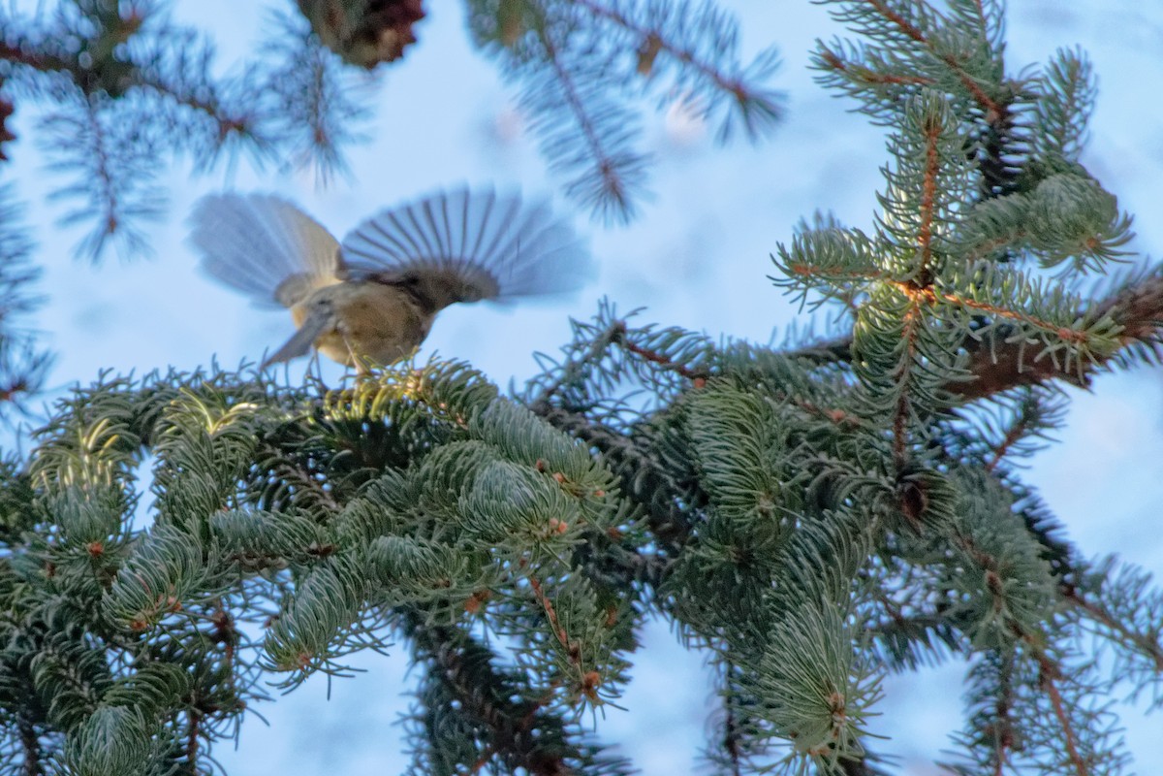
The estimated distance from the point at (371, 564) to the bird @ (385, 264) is 202 millimeters.
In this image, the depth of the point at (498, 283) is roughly 562 millimeters.
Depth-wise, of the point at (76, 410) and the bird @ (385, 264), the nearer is the point at (76, 410).
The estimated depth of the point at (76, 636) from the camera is 403 millimeters.
